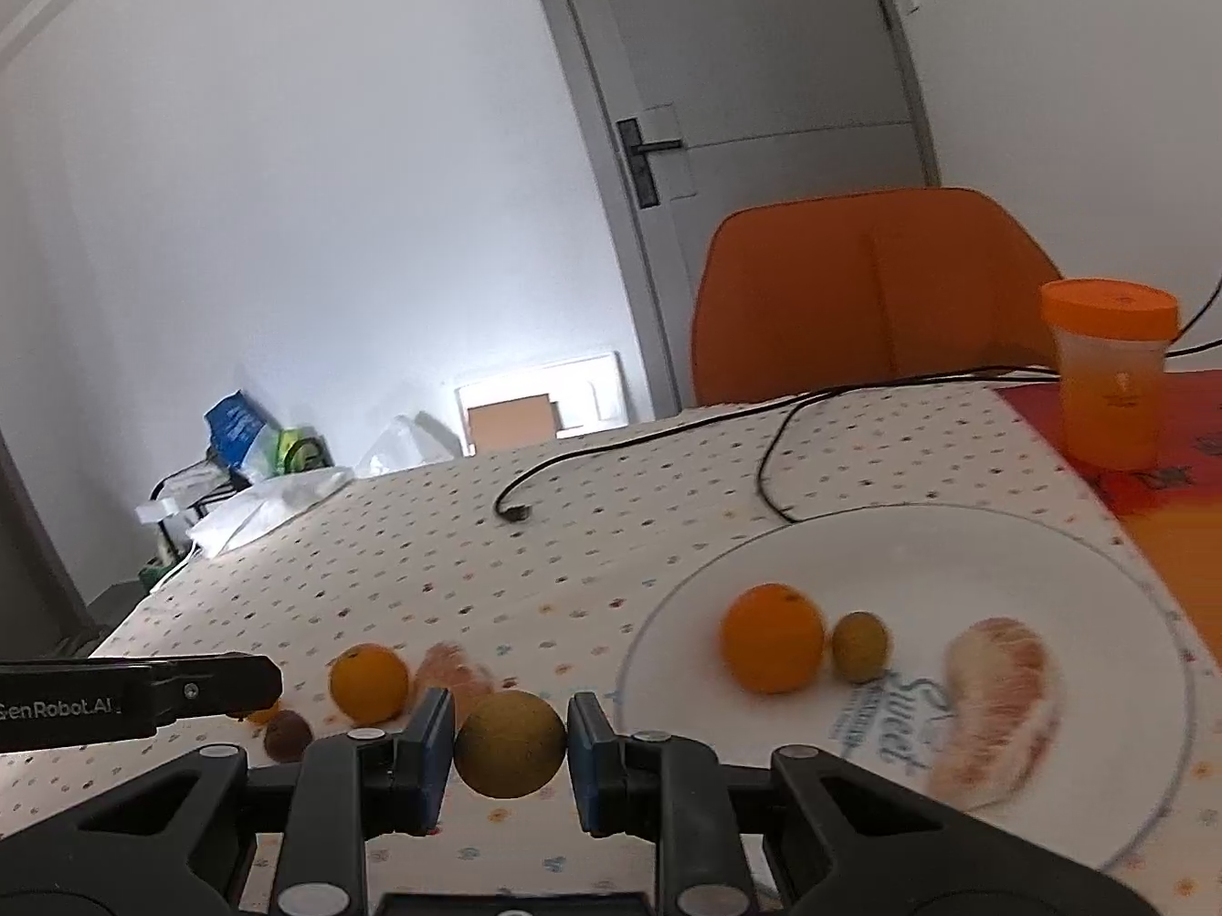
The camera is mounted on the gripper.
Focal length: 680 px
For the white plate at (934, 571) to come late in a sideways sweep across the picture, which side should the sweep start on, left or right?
Left
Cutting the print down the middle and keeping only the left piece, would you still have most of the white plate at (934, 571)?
No
